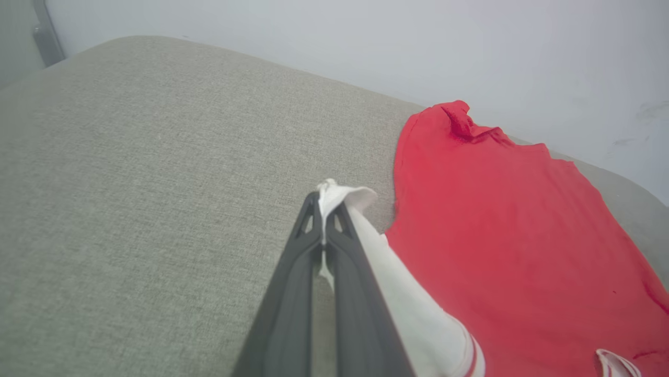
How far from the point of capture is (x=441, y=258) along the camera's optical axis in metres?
0.211

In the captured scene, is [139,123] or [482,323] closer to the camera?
[482,323]

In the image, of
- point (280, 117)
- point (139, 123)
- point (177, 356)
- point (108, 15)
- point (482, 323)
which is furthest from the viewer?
point (108, 15)

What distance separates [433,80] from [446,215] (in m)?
0.439

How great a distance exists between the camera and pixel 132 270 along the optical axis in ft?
0.514

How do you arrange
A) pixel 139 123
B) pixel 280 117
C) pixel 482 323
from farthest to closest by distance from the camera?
pixel 280 117 → pixel 139 123 → pixel 482 323

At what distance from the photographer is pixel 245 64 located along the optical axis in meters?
0.391

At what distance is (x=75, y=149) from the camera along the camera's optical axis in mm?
202

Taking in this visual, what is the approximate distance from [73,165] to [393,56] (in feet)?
1.829

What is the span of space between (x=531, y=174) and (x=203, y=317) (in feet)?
1.323

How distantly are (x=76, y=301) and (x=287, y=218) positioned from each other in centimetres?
13.7

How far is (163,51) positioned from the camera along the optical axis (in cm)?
35.4

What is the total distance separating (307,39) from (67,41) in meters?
0.606

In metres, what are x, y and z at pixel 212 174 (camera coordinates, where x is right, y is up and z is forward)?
(-0.102, 0.006, 0.217)

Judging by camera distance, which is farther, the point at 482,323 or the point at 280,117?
the point at 280,117

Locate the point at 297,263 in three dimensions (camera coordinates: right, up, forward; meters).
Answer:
(-0.010, -0.023, 0.070)

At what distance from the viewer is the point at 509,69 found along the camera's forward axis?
0.547 meters

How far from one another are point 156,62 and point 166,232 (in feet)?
0.879

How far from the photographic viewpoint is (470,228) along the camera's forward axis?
0.789 ft

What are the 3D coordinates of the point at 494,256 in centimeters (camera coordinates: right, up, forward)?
(14.2, -6.6, 22.1)

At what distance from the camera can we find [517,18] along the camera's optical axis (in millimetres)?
482

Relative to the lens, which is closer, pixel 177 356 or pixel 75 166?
pixel 177 356

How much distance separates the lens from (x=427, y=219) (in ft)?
0.782
